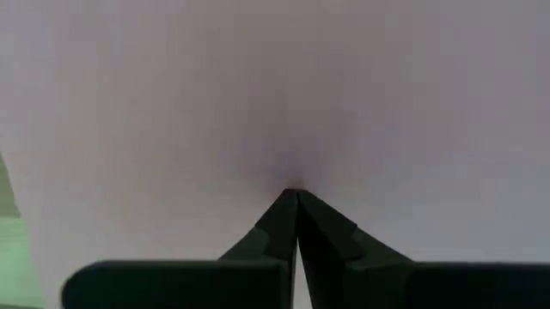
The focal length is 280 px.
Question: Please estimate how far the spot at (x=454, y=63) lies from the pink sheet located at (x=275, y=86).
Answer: 6.1 centimeters

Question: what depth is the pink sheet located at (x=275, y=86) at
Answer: 9.7 centimeters

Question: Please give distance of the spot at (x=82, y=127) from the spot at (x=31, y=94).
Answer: 1.9 centimeters

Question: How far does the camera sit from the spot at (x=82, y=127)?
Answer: 10.1 centimeters

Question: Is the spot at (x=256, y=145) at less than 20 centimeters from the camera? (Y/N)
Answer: Y

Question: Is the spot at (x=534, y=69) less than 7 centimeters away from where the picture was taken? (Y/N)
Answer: N

